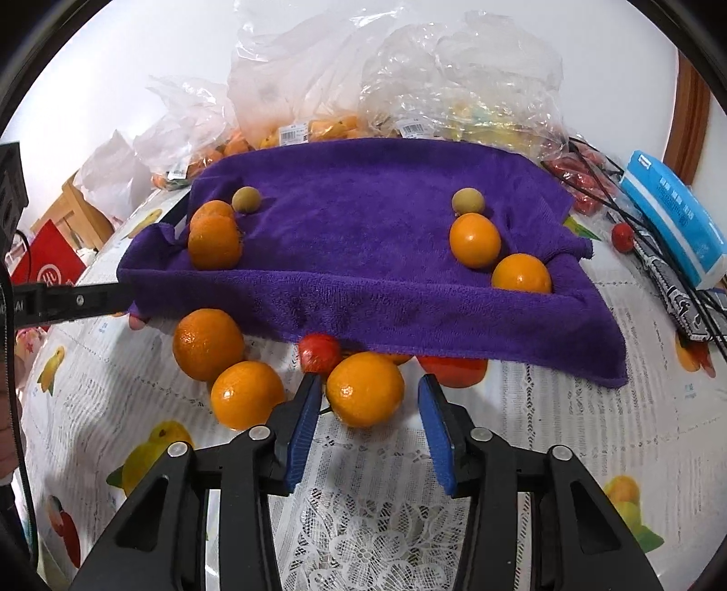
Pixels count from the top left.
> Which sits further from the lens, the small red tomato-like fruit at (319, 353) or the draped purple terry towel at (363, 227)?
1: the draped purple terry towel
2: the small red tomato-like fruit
1
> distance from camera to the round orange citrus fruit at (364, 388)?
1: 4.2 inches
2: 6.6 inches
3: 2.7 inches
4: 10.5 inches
1
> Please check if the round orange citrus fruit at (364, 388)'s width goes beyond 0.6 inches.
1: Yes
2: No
1
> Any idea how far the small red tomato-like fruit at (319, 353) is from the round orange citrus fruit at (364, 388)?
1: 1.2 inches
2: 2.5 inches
1
